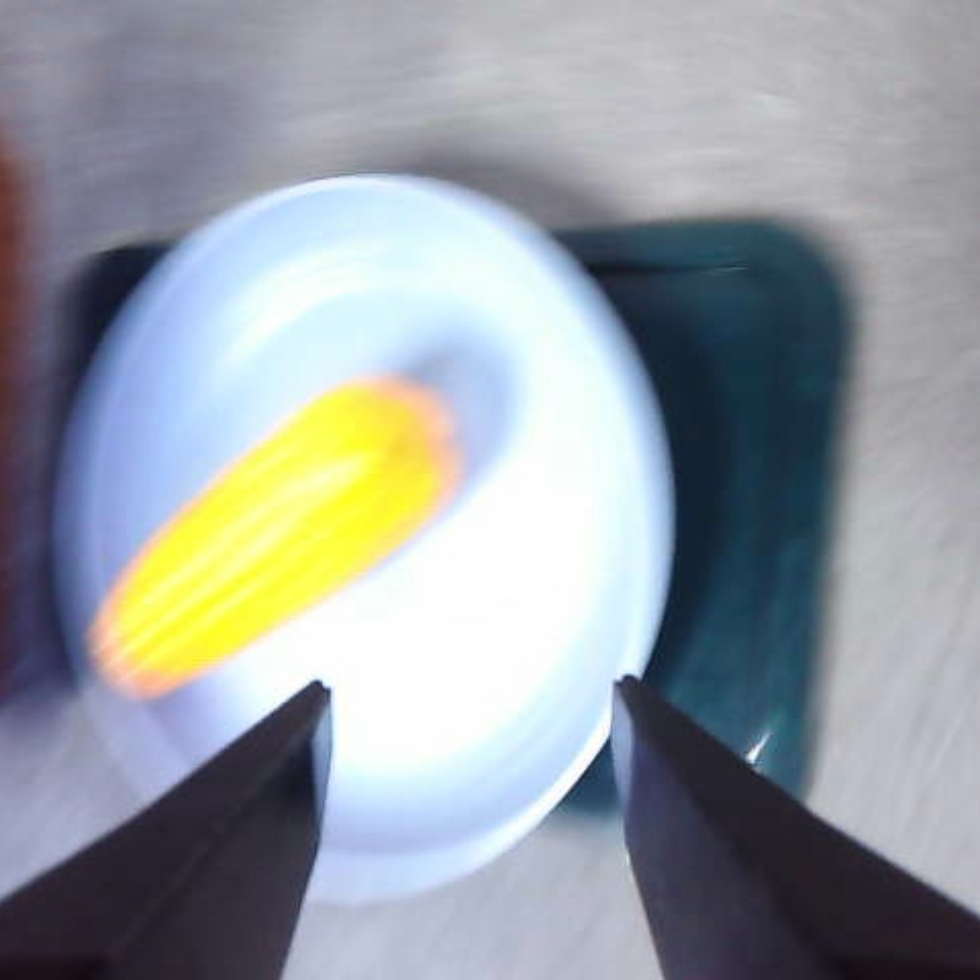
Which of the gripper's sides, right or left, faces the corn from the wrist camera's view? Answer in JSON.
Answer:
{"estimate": "left"}
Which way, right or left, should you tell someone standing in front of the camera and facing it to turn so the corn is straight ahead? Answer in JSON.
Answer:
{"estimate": "right"}
